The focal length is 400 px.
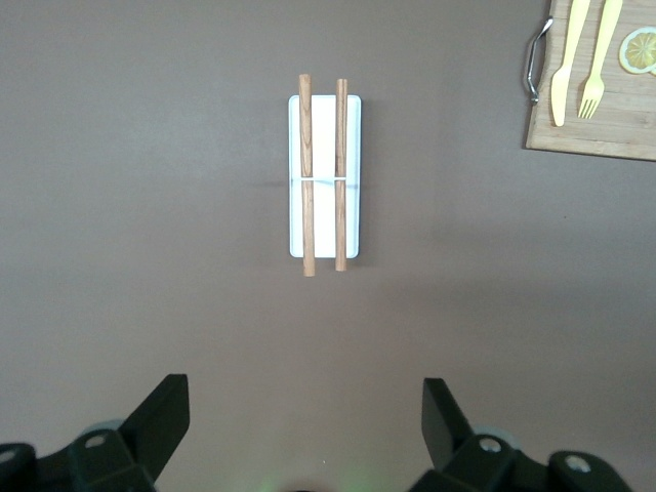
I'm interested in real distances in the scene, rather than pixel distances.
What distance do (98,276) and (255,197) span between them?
0.29m

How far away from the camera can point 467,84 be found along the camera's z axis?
57.9cm

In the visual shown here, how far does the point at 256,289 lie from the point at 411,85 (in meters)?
0.39

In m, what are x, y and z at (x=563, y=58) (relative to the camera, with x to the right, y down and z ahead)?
(0.329, -0.272, 0.559)

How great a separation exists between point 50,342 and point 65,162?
0.996ft

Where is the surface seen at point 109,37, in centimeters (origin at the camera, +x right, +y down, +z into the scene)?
(-32.8, -31.5, 58.2)

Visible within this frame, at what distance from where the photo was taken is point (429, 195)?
0.61 m

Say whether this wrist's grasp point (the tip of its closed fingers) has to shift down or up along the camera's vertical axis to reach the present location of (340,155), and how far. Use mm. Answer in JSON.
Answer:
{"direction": "up", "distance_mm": 182}

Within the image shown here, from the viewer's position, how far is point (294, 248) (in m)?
0.62

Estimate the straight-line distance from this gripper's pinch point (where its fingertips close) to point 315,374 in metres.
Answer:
0.52

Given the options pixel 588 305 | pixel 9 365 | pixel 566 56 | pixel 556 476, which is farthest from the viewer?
pixel 9 365

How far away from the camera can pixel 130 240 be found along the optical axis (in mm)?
632

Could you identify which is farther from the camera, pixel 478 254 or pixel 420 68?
pixel 478 254

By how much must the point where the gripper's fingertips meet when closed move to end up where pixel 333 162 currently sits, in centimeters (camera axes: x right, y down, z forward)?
(1.4, -18.1, 37.3)

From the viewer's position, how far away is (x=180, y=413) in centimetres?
14.5

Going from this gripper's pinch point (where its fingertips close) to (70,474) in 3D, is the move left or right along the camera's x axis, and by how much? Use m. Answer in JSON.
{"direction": "left", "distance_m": 0.053}

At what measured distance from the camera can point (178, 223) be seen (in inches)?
24.63

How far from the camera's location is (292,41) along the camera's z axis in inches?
22.68

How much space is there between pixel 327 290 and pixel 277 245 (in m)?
0.11

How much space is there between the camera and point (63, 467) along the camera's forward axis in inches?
3.93

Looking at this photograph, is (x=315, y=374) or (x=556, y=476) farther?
(x=315, y=374)

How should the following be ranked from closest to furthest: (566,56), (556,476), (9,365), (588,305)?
(556,476) < (566,56) < (588,305) < (9,365)

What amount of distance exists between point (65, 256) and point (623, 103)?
34.76 inches

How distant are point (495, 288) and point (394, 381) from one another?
224 millimetres

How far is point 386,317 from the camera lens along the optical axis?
642 millimetres

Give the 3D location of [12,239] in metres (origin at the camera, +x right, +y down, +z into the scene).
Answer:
(-0.515, -0.018, 0.636)
